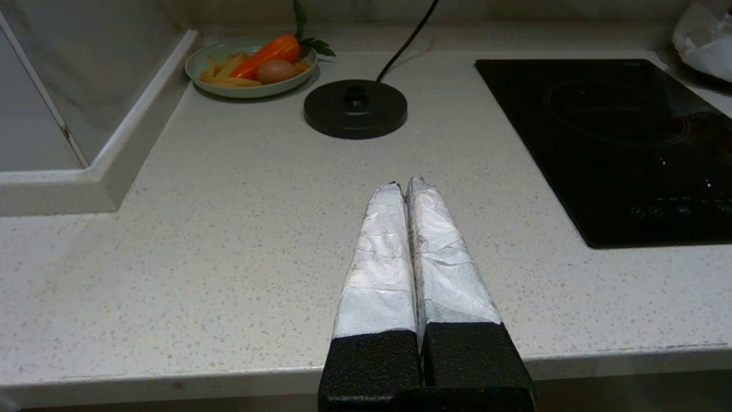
How do the spot at (713, 167) and the spot at (2, 386) compare, which is closer to the camera?

spot at (2, 386)

Which lies at a shorter distance from the camera: the spot at (473, 229) or the spot at (659, 103)?

spot at (473, 229)

What's the range from the camera to the spot at (113, 258)? In inches, please.

13.7

Find the depth of the spot at (37, 169). In inches, please.

14.5

